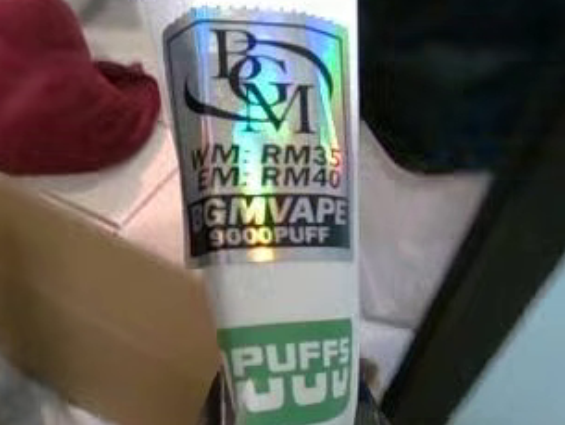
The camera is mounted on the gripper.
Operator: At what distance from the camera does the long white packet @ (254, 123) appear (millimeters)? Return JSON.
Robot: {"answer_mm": 66}
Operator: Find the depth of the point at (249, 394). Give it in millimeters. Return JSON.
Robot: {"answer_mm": 66}
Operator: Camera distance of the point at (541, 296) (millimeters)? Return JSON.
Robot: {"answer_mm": 220}
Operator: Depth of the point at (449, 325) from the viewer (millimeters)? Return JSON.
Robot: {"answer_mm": 265}
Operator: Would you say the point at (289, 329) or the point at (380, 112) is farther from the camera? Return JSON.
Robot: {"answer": "point at (380, 112)"}
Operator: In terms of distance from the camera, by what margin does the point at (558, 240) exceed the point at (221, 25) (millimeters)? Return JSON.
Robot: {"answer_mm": 139}
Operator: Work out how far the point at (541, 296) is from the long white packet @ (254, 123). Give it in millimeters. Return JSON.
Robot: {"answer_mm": 174}
